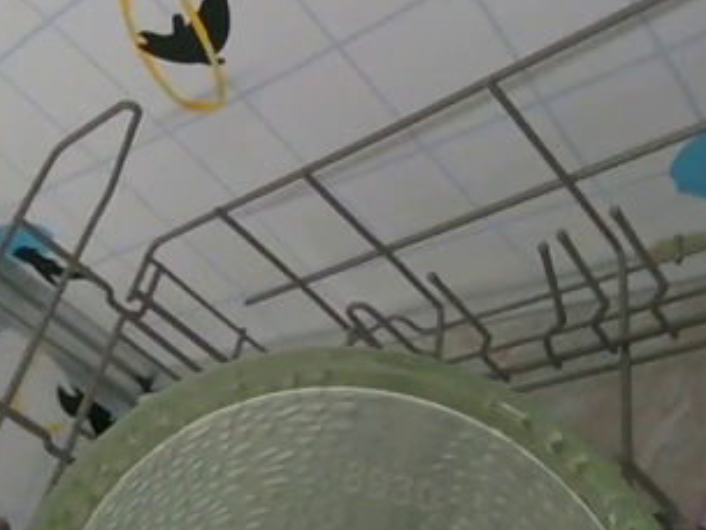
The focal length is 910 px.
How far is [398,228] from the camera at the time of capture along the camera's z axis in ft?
1.90

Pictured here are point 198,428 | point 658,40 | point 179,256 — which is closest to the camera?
point 198,428

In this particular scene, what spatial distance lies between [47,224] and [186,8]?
271 millimetres

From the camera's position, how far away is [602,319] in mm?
481

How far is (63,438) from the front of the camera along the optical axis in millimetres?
786

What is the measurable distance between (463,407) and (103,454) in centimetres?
3.6

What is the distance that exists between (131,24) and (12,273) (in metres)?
0.32

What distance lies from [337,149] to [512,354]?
0.16 metres

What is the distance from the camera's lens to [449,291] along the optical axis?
0.58 meters

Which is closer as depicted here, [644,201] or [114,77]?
[644,201]

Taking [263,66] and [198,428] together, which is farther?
[263,66]

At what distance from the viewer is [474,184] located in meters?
0.53

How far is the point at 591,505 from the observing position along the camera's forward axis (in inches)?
3.52

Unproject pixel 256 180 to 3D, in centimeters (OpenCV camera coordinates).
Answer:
(-6.2, -5.4, 57.9)

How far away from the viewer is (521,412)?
9.4 centimetres

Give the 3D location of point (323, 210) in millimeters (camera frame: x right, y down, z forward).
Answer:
(-19, -35, 584)

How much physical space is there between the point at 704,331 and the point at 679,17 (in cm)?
15.0

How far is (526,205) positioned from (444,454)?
17.40 inches

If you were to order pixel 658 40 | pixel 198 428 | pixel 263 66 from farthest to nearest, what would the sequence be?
1. pixel 263 66
2. pixel 658 40
3. pixel 198 428

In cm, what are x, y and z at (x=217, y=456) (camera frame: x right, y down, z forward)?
(-1.4, 2.0, 9.7)

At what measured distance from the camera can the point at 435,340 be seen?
579 mm

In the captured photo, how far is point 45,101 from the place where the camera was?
0.57m

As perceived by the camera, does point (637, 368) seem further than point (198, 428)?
Yes
